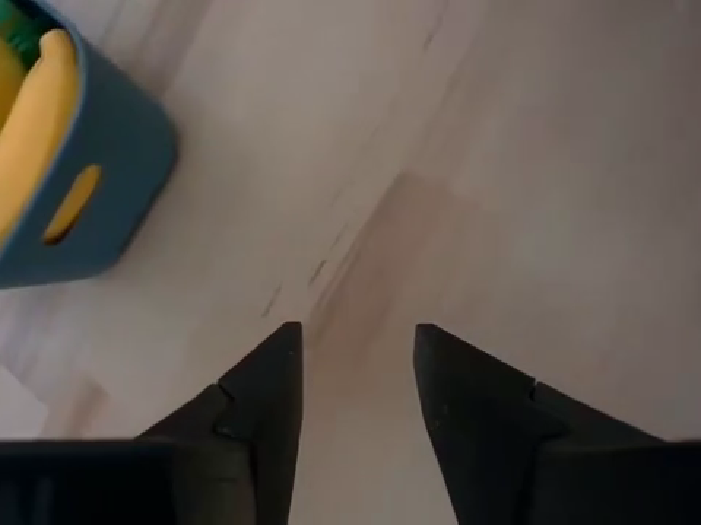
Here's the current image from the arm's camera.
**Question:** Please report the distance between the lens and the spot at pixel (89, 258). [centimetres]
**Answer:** around 18.0 centimetres

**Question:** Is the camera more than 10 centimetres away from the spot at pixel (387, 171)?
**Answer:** yes

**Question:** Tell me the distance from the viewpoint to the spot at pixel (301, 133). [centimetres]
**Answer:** around 18.3 centimetres

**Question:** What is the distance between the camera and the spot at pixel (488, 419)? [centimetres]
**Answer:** around 7.3 centimetres

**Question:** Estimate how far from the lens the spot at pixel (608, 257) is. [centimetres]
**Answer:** around 14.9 centimetres

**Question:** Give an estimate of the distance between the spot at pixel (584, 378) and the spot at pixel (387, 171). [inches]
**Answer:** around 3.6 inches

